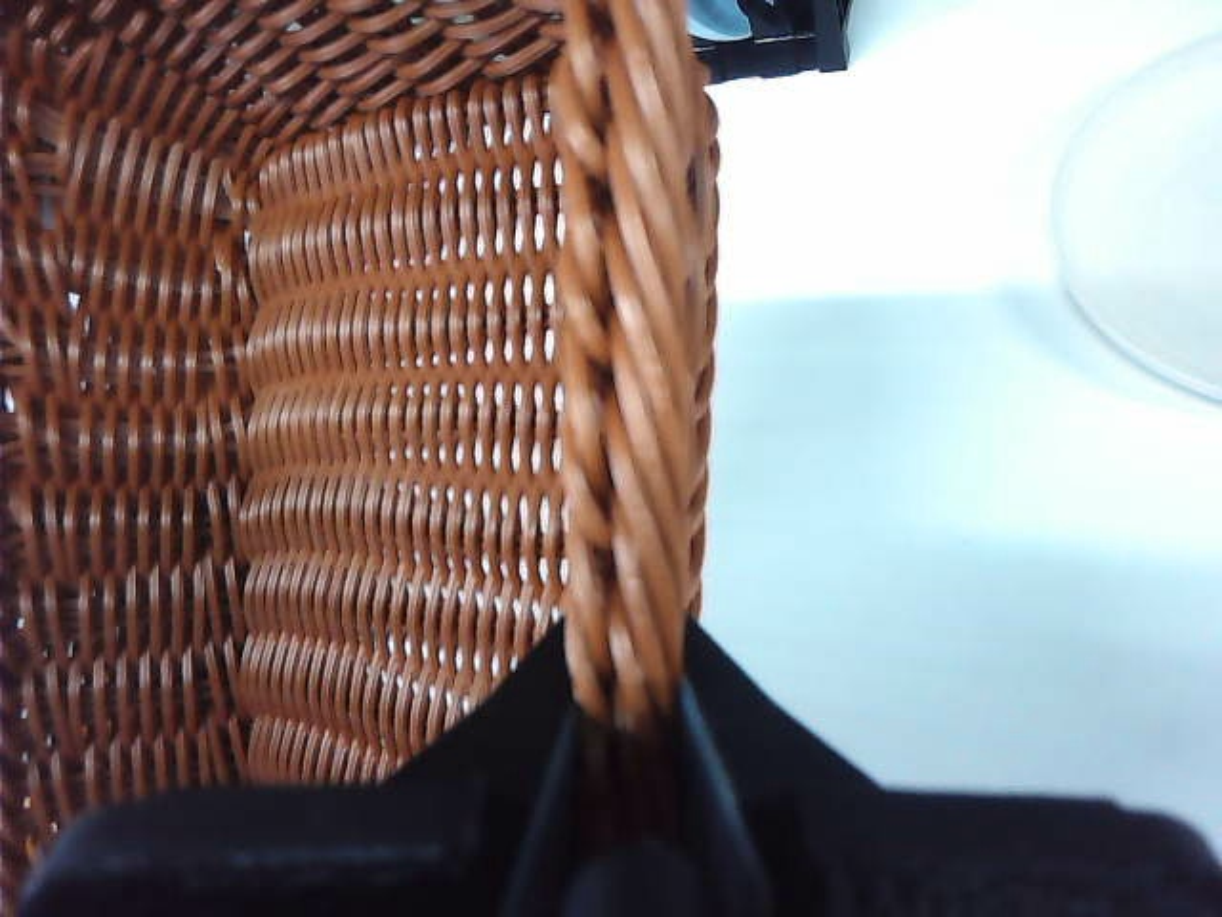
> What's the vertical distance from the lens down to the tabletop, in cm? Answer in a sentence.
It's 35 centimetres up.
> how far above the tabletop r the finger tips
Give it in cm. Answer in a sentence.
The drop is 24 centimetres.
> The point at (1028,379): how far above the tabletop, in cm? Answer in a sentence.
Its height is 0 centimetres.
